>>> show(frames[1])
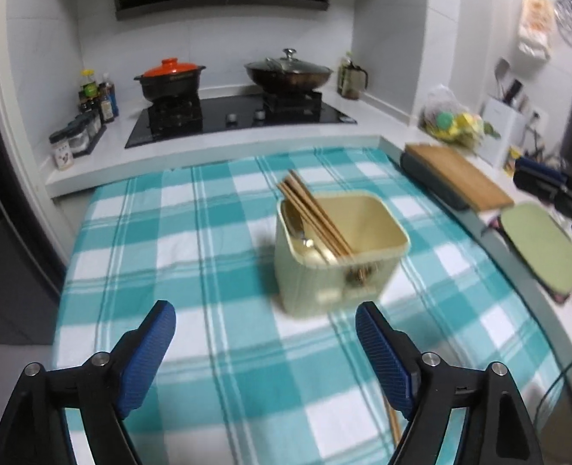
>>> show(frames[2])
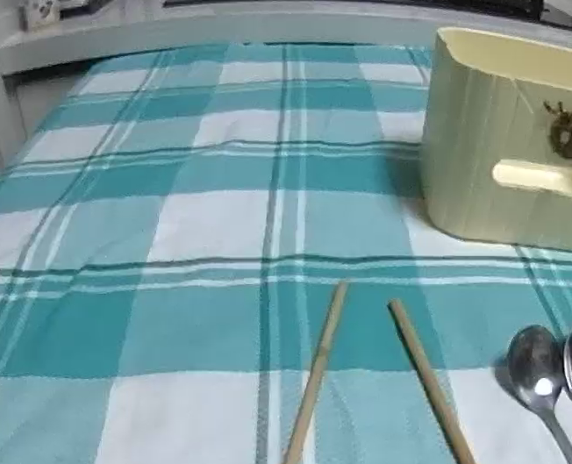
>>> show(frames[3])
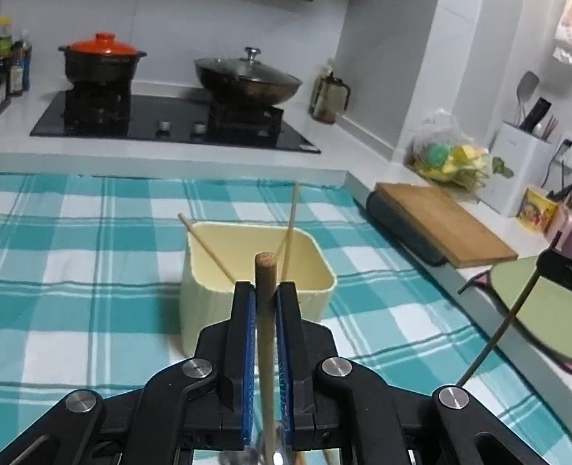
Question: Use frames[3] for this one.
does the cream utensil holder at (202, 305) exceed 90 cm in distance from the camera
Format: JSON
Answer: {"result": false}

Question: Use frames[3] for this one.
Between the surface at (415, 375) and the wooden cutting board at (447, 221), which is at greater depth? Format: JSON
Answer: {"result": "wooden cutting board at (447, 221)"}

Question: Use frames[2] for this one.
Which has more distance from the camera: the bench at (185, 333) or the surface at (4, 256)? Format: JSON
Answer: {"result": "surface at (4, 256)"}

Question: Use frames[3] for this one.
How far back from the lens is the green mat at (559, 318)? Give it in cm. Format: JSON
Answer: {"result_cm": 53.8}

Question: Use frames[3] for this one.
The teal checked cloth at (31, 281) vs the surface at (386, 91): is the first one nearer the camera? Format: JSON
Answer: {"result": true}

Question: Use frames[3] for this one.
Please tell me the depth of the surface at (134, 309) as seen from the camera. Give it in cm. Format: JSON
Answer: {"result_cm": 46.2}

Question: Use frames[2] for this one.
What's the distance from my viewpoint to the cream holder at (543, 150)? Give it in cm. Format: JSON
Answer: {"result_cm": 31.7}

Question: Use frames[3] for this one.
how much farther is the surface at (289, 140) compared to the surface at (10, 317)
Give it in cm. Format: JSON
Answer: {"result_cm": 65.9}

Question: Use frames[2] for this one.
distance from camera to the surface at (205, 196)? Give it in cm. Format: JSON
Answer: {"result_cm": 40.8}

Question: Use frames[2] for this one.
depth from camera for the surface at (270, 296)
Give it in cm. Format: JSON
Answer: {"result_cm": 31.5}

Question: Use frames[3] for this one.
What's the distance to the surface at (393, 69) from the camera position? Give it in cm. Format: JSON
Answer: {"result_cm": 107.0}

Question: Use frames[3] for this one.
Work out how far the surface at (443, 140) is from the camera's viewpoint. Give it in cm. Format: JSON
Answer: {"result_cm": 99.2}

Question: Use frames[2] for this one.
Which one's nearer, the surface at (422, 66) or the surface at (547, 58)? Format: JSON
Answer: {"result": "surface at (547, 58)"}

